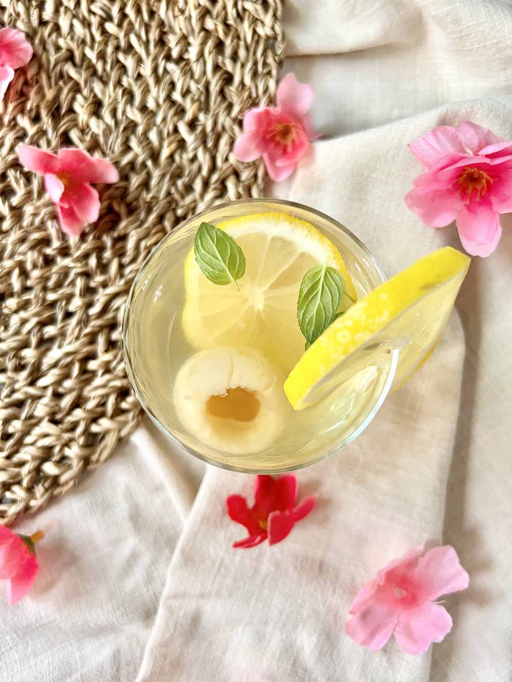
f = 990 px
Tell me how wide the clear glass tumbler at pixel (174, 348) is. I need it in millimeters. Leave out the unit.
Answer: 82
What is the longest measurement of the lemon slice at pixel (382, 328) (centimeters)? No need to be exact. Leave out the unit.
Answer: 6
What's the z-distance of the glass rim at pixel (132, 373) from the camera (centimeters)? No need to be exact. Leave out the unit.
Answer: 30
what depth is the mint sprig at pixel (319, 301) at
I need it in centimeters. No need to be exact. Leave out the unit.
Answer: 28
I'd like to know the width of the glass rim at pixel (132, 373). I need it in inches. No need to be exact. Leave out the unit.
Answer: 3
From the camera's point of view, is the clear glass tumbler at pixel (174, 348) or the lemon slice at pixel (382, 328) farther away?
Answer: clear glass tumbler
